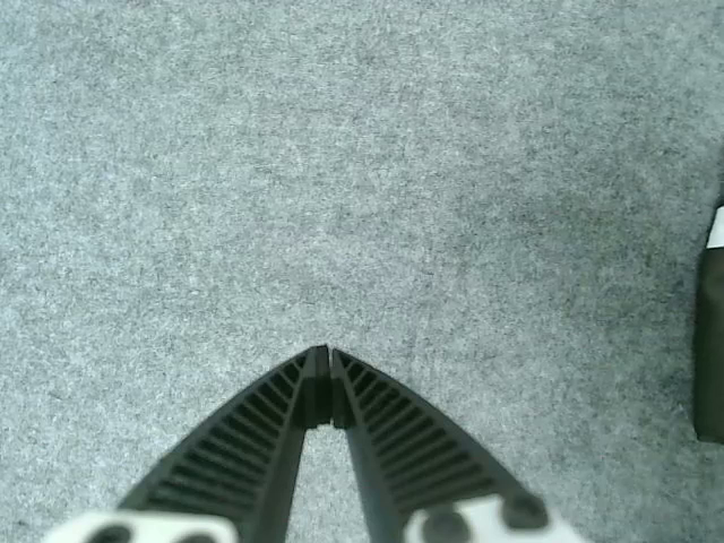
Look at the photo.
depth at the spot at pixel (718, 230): 27.1 centimetres
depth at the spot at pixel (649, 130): 28.3 centimetres
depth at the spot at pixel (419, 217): 29.7 centimetres
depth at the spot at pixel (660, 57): 28.5 centimetres
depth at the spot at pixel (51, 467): 31.7 centimetres
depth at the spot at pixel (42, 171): 33.5 centimetres
